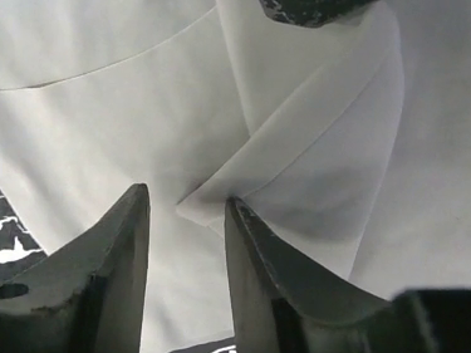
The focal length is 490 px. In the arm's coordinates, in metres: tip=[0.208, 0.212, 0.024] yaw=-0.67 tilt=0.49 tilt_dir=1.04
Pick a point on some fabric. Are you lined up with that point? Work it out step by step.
Fabric: at (114, 55)
Spot straight below the gripper: (186, 184)
Error right in the image ≈ -0.021 m
Error up in the image ≈ 0.043 m
Image right, in the arm's axes = (cos(yaw), sin(yaw)) = (cos(-0.67), sin(-0.67)) = (0.784, -0.621)
Image up, in the arm's axes = (-sin(yaw), cos(yaw)) = (0.621, 0.784)
Move = error right × image right + error up × image up = -0.021 × (0.784, -0.621) + 0.043 × (0.621, 0.784) = (0.010, 0.047) m
Goal = tip + move = (0.208, 0.212) + (0.010, 0.047) = (0.218, 0.259) m
Length of the move = √(0.010² + 0.047²) = 0.048 m
Lined up (within 0.02 m)? 0.048 ≥ 0.02, so no
